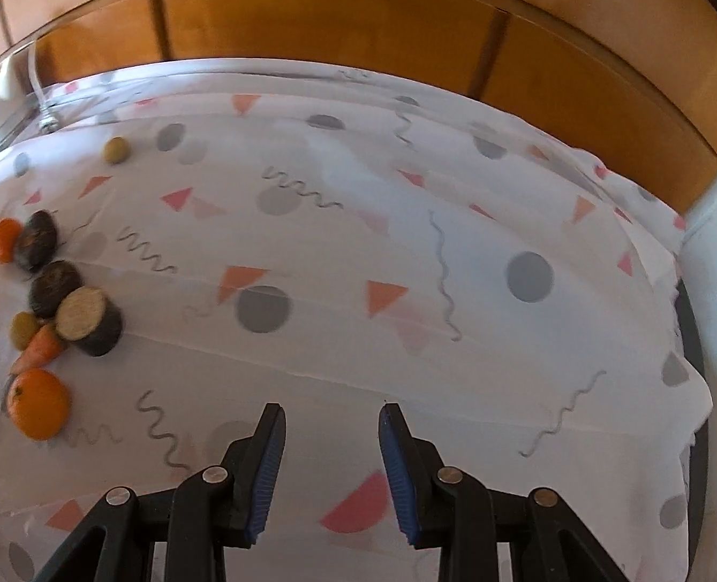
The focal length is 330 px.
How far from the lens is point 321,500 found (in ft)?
0.429

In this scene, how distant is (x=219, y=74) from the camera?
11.35 inches

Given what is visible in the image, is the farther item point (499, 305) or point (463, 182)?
point (463, 182)

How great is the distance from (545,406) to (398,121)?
229mm

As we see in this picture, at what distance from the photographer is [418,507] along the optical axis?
6.5 centimetres

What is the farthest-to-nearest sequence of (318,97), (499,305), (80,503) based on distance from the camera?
(318,97) > (499,305) > (80,503)

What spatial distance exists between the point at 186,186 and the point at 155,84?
215 millimetres

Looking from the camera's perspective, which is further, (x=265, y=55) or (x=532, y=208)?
(x=265, y=55)

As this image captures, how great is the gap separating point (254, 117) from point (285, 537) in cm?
29.7

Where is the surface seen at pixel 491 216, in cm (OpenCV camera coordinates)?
(10.4, -5.9, 23.8)

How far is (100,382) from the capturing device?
0.139 meters

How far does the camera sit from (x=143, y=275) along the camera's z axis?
0.584 ft

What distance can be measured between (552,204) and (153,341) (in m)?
0.314

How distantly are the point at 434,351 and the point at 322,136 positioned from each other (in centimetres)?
18.1

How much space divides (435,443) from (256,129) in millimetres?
265

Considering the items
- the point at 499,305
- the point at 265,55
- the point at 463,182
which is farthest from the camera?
the point at 265,55

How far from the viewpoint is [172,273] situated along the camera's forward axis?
0.182m

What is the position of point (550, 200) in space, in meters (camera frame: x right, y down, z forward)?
(0.166, -0.082, 0.244)

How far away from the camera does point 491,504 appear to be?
0.200ft

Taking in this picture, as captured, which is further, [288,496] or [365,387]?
[365,387]

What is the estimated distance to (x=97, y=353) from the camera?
0.144 m

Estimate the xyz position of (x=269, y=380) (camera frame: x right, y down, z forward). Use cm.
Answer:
(-4.5, 4.5, 15.8)

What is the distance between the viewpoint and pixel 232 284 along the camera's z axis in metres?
0.184
